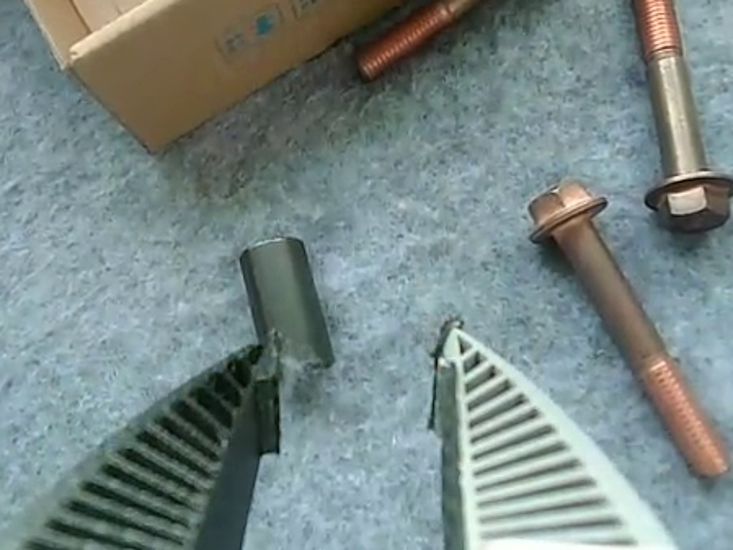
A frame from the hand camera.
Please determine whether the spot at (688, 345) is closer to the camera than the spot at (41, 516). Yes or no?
No

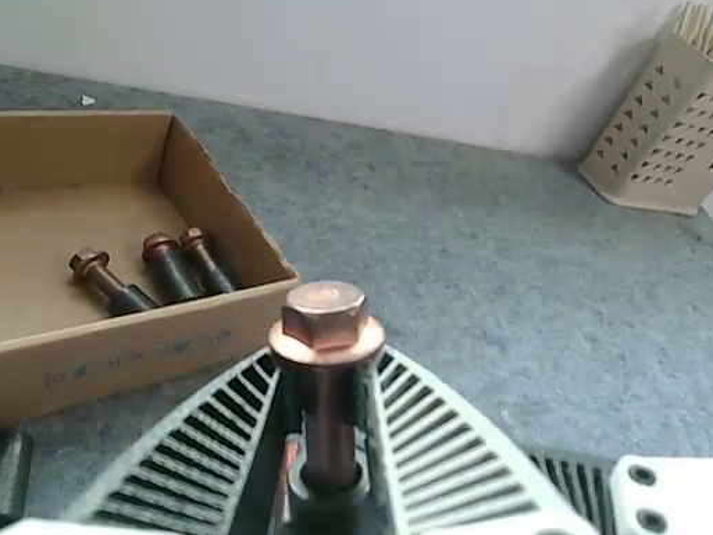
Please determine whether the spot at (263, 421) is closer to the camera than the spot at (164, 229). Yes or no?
Yes

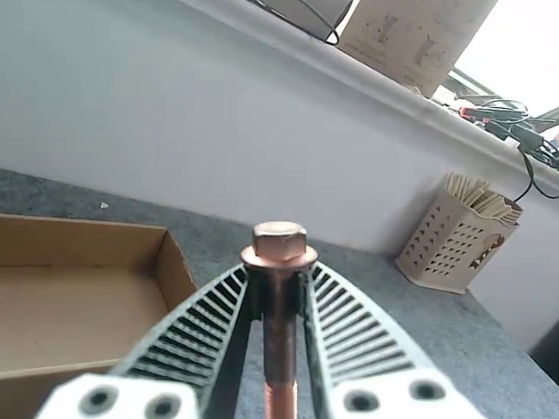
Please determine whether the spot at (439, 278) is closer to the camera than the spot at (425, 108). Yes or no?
No

